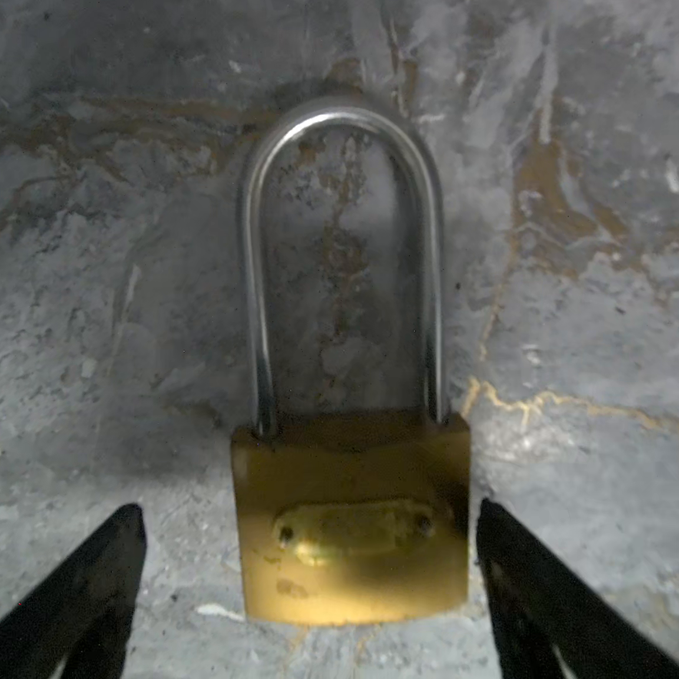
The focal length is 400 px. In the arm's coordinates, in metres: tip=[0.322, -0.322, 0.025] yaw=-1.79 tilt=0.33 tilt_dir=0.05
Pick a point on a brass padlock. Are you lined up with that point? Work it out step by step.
Brass padlock: pixel (351, 523)
Going straight down, the gripper lands at: (309, 531)
Gap right in the image: about 0.010 m
Gap up in the image: about 0.004 m
Image right, in the arm's axes = (cos(yaw), sin(yaw)) = (cos(-1.79), sin(-1.79)) = (-0.217, -0.976)
Image up, in the arm's axes = (-sin(yaw), cos(yaw)) = (0.976, -0.217)
Move = gap right * image right + gap up * image up = 0.010 * (-0.217, -0.976) + 0.004 * (0.976, -0.217) = (0.002, -0.011) m
Goal = tip + move = (0.322, -0.322) + (0.002, -0.011) = (0.324, -0.333) m
Length of the move = sqrt(0.002^2 + (-0.011)^2) = 0.011 m
Lined up (within 0.02 m)? 0.011 < 0.02, so yes
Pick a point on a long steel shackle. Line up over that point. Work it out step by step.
Long steel shackle: pixel (255, 279)
Going straight down, the gripper lands at: (309, 531)
Gap right in the image: about -0.013 m
Gap up in the image: about 0.055 m
Image right, in the arm's axes = (cos(yaw), sin(yaw)) = (cos(-1.79), sin(-1.79)) = (-0.217, -0.976)
Image up, in the arm's axes = (-sin(yaw), cos(yaw)) = (0.976, -0.217)
Move = gap right * image right + gap up * image up = -0.013 * (-0.217, -0.976) + 0.055 * (0.976, -0.217) = (0.057, 0.001) m
Goal = tip + move = (0.322, -0.322) + (0.057, 0.001) = (0.379, -0.321) m
Length of the move = sqrt(0.057^2 + 0.001^2) = 0.057 m
Lined up before moving (within 0.02 m)? 0.057 >= 0.02, so no
